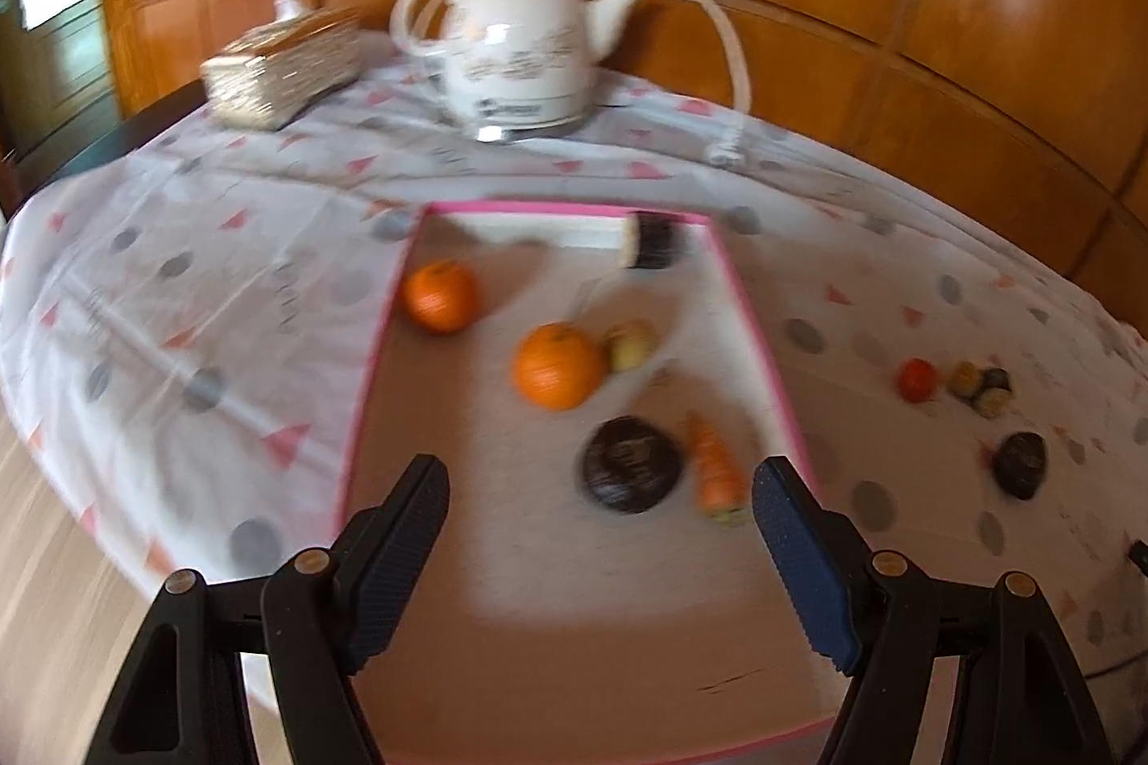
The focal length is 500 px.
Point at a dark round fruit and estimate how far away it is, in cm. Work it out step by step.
Location: (629, 465)
Opposite edges: (589, 440), (669, 493)
Span in the image = √((669 − 589)² + (493 − 440)²) = 96 px
True span ≈ 3.9 cm
Depth = focal length × true span ÷ span in the image = 500 × 3.9 ÷ 96 = 20.3 cm
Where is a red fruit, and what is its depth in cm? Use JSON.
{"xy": [917, 378], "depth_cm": 27.2}
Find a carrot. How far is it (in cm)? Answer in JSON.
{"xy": [714, 471], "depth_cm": 20.3}
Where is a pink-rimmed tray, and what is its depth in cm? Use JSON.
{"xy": [756, 349], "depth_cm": 24.7}
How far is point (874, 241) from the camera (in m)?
0.383
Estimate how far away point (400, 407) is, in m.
0.220
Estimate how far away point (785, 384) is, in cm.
26.8
